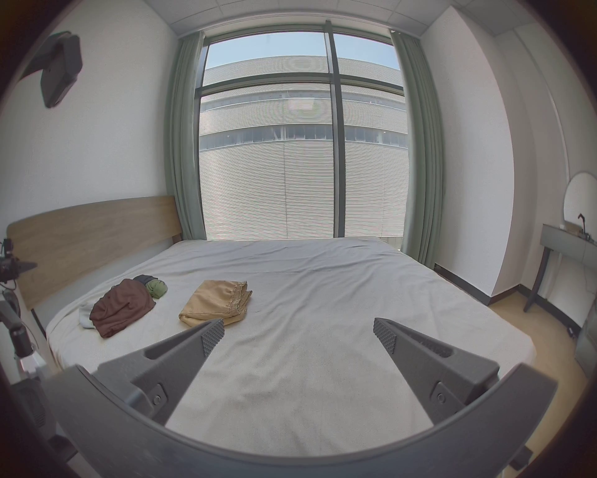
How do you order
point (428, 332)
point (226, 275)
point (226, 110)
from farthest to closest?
point (226, 110), point (226, 275), point (428, 332)

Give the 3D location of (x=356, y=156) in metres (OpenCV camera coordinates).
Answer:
(0.546, -0.777, 1.367)

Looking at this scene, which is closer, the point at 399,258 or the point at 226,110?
the point at 399,258

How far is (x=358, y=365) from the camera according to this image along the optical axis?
31.5 cm

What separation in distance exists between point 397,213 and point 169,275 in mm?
1954

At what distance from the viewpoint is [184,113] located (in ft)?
3.597

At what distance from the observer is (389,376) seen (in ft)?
0.883

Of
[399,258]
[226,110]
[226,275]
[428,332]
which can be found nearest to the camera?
[428,332]

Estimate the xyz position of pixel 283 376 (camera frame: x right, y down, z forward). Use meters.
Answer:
(-0.033, 0.318, 0.304)

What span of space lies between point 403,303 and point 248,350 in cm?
56.4

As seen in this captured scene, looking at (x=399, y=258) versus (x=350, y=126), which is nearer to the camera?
(x=399, y=258)

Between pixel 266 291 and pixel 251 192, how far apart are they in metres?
1.133

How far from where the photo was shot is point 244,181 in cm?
148.2

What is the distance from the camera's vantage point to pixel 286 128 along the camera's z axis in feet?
4.508

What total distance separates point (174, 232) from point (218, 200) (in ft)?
1.771

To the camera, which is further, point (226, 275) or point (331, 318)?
point (226, 275)

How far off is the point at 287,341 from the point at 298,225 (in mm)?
1283

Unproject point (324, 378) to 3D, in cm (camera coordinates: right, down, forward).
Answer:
(6.0, 31.8, 29.3)

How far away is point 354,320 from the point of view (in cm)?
47.1

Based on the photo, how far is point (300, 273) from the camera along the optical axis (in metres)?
0.818

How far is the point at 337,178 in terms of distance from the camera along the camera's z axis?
144.7 centimetres

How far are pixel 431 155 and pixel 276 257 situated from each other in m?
1.735

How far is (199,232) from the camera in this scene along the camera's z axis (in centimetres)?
147.9
